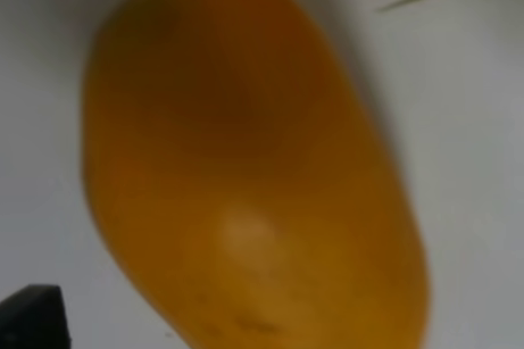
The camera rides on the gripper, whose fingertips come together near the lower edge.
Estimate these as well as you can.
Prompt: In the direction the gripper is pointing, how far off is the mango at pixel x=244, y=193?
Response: 0.016m

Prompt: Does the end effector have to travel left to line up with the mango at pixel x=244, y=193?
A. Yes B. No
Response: A. Yes

